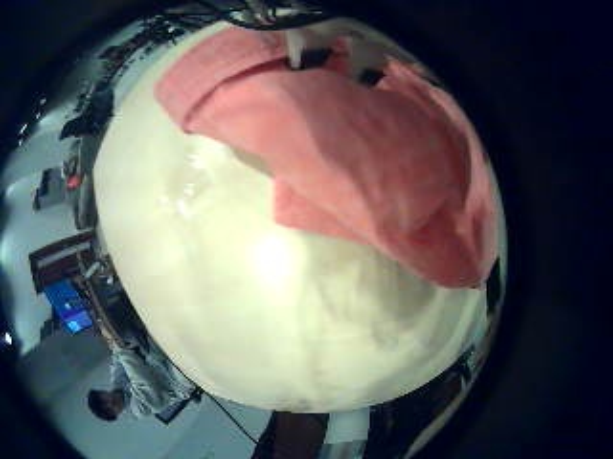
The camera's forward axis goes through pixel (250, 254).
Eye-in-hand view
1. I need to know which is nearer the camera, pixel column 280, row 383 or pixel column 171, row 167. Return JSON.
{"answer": "pixel column 171, row 167"}
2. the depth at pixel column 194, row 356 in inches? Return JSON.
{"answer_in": 8.9}
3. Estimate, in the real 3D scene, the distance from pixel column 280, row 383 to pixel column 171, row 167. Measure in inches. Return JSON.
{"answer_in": 11.9}
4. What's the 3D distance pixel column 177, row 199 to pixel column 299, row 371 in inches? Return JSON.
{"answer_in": 9.3}
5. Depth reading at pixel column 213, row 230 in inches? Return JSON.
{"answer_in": 4.7}
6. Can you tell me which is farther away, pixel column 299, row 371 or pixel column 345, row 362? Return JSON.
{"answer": "pixel column 299, row 371"}
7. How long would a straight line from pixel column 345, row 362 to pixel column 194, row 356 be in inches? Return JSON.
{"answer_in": 9.9}
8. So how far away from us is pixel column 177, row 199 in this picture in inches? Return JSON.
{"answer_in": 4.9}
